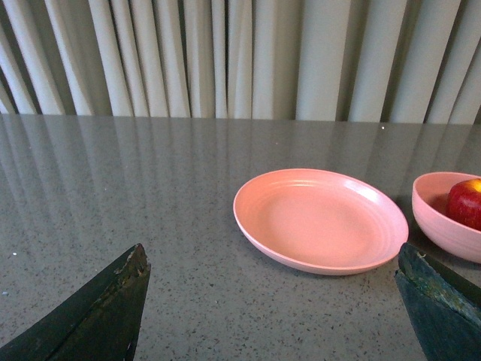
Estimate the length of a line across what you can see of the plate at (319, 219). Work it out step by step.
Real size: about 18.6 cm
Edges: (233, 204), (407, 239)
Apparent size = sqrt((407 - 233)^2 + (239 - 204)^2) = 177 px
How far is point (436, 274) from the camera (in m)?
0.080
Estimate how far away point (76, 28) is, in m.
0.648
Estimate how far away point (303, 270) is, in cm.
27.9
